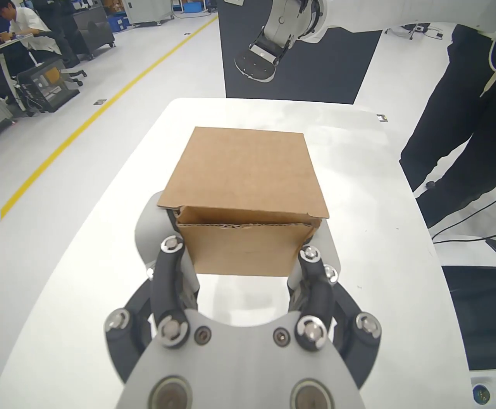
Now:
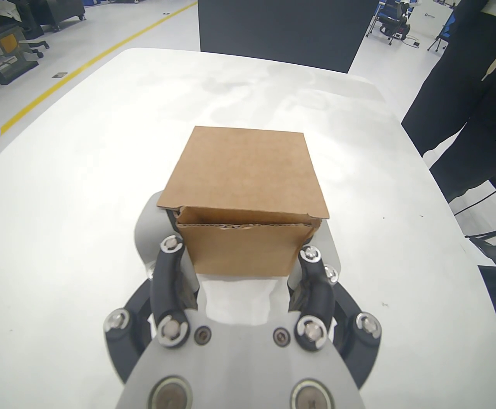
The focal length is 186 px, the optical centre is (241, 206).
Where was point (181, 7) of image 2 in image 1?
[201, 25]
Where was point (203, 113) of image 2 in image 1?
hidden
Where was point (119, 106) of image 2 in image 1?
[178, 154]
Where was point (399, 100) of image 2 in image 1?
[422, 99]
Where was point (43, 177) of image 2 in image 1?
[140, 210]
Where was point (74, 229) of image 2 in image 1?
hidden
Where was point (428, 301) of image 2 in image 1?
[393, 288]
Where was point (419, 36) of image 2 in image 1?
[443, 26]
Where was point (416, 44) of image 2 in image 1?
[439, 35]
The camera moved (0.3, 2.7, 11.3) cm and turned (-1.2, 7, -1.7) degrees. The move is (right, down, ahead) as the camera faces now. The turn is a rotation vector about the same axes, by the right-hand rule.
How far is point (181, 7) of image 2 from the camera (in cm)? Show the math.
Match in image 1: (201, 25)
Lens distortion: too large to triangulate
Estimated depth ~ 355.5 cm
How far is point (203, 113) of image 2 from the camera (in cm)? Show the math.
Match in image 1: hidden, so can't triangulate
Estimated depth ~ 28.8 cm
